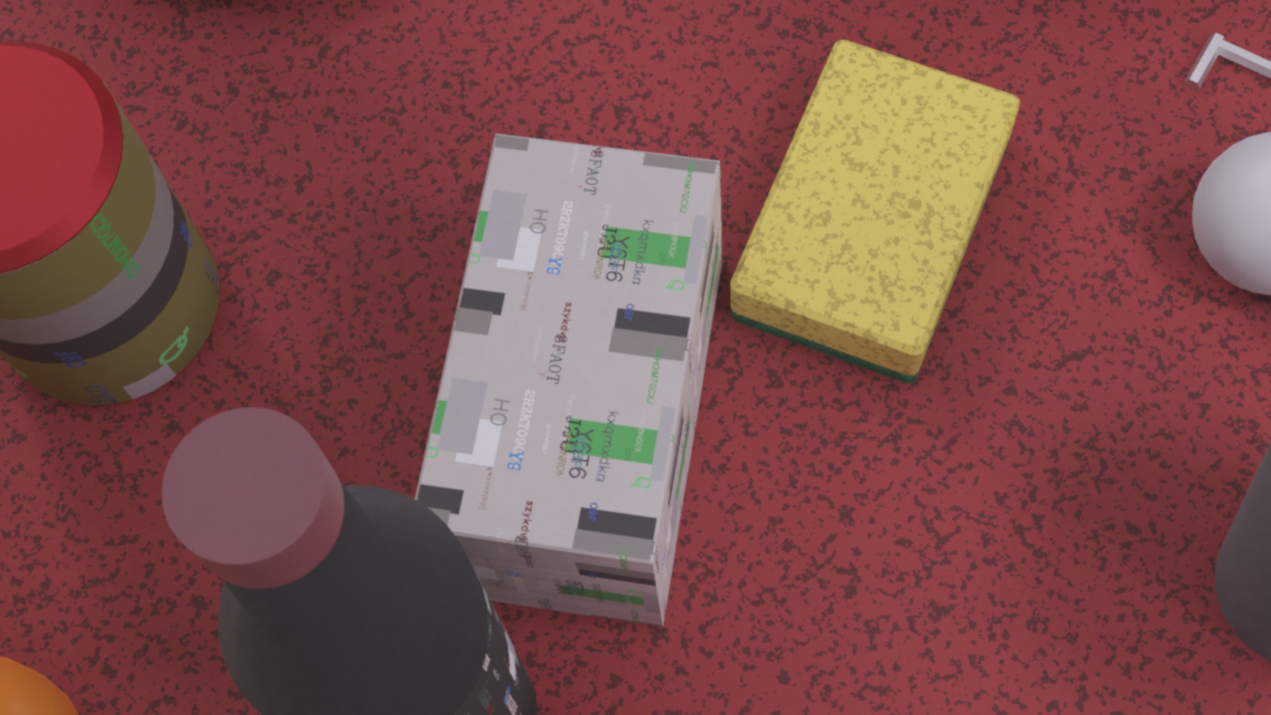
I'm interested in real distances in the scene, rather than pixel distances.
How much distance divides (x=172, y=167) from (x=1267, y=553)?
37.6 cm

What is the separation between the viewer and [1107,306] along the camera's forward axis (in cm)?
57.7

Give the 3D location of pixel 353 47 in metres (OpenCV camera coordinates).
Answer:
(-0.100, -0.110, 0.629)

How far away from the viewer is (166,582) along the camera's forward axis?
1.831 ft

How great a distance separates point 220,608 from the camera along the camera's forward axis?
0.405 meters

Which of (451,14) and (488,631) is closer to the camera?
(488,631)

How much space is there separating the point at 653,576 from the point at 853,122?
174mm

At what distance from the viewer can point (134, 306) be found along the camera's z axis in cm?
53.3

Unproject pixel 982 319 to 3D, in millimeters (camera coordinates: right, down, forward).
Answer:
(113, -12, 577)

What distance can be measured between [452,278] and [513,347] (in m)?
0.097

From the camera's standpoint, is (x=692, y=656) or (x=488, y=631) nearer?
(x=488, y=631)

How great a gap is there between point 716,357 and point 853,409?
0.155 ft

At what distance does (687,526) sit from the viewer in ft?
1.825

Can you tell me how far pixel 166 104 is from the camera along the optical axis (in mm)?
624

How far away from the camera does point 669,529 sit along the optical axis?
20.43 inches

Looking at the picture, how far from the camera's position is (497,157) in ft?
1.725

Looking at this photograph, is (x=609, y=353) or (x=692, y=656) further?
(x=692, y=656)
